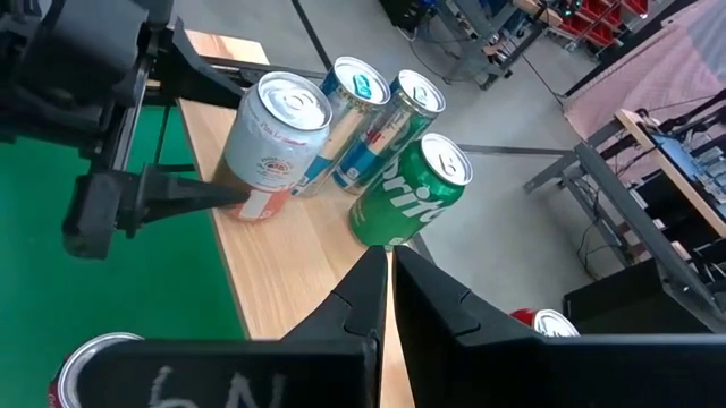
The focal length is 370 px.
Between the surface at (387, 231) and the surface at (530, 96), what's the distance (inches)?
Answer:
167.6in.
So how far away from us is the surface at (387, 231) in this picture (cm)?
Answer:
34.5cm.
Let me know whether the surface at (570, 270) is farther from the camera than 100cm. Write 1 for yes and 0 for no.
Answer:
1
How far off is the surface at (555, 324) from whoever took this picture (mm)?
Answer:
255mm.
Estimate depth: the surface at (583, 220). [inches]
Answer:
116.6in.
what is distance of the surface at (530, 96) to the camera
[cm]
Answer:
401.0cm.
